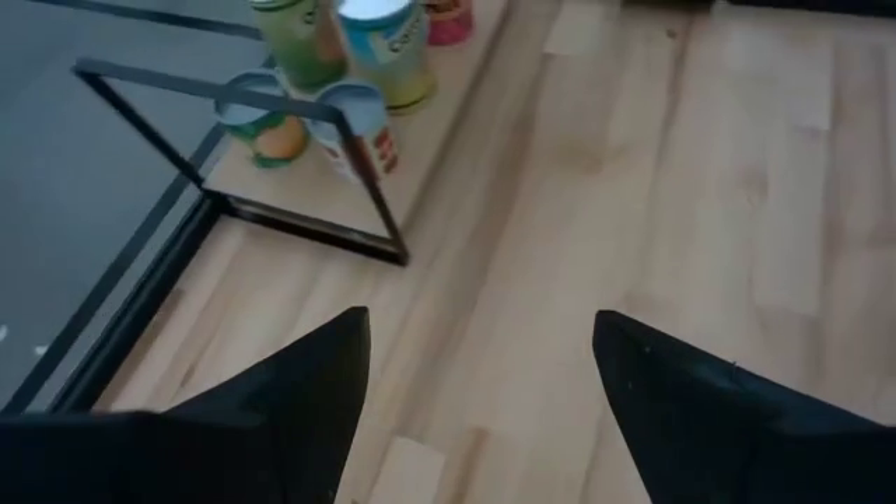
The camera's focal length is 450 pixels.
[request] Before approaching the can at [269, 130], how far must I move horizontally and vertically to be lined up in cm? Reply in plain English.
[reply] 16 cm left and 2 cm up should do it.
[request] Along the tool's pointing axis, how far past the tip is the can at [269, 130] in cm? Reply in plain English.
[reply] About 29 cm, forward only.
